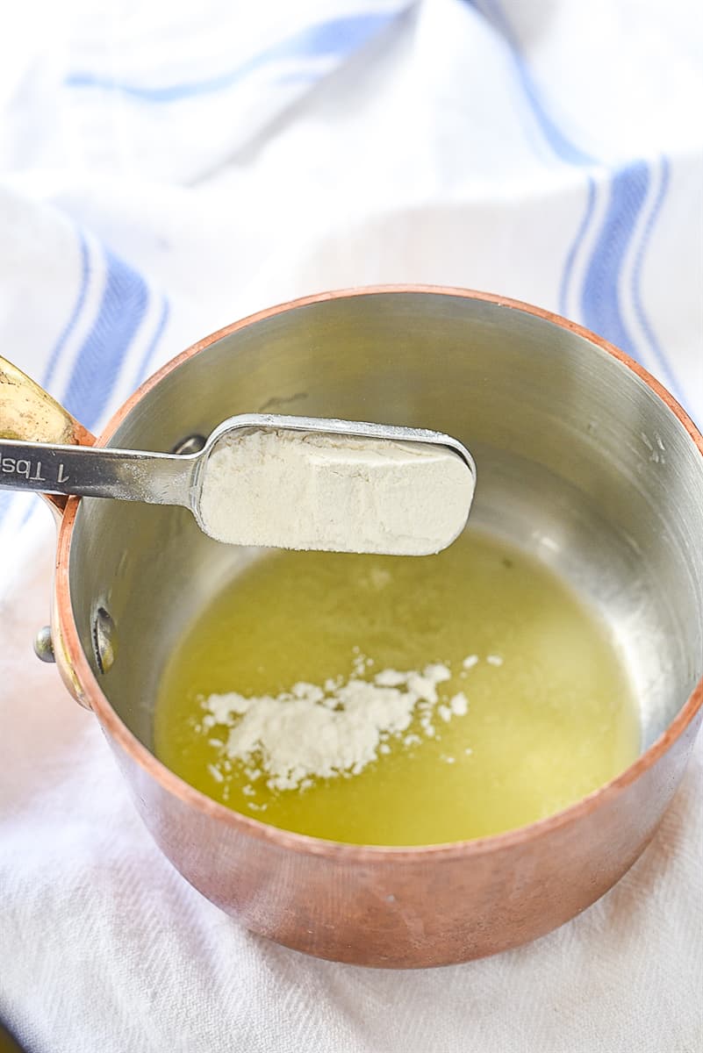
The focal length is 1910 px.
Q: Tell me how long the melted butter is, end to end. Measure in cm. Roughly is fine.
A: It comes to about 12 centimeters.
